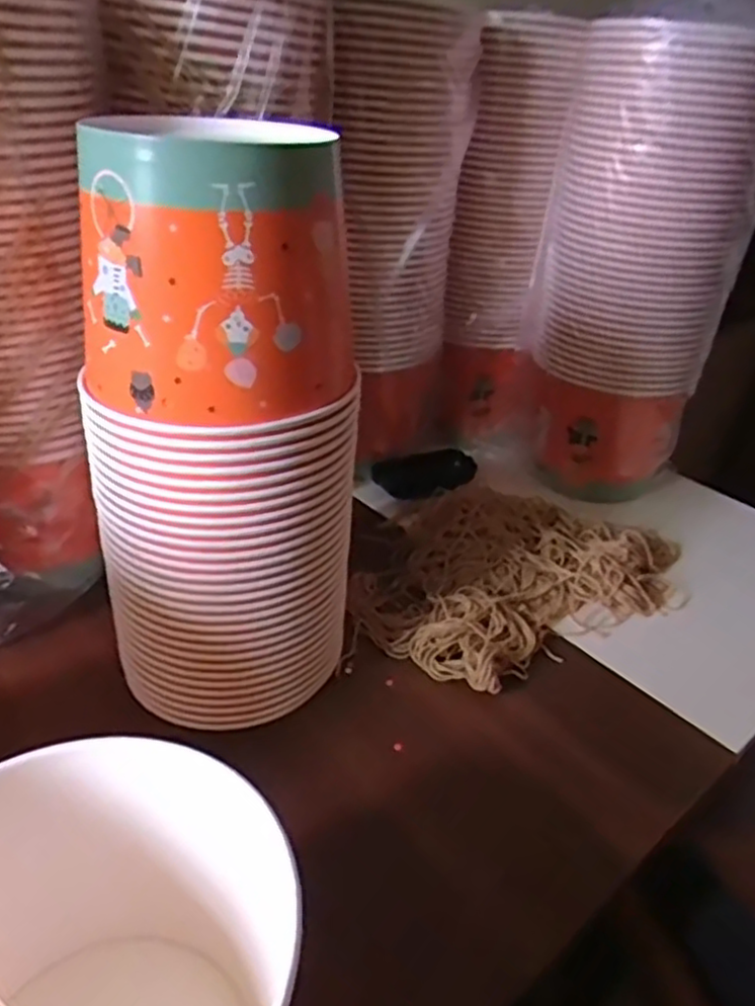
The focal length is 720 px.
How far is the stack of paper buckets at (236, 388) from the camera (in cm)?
44.5
